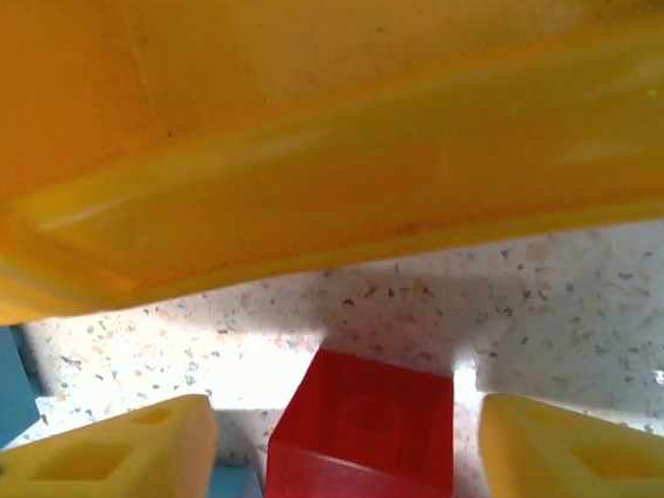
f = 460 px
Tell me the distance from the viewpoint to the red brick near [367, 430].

0.086 m.

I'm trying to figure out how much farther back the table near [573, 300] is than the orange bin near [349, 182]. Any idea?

0.037 m.

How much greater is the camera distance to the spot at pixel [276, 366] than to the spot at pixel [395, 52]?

0.030 m.

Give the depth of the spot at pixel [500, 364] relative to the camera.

0.098 m.

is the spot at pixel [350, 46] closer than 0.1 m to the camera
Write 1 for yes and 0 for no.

1

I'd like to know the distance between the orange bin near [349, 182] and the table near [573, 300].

0.061 m.

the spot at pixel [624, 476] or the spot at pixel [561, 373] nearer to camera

The spot at pixel [624, 476].

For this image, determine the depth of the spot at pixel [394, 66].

0.083 m.

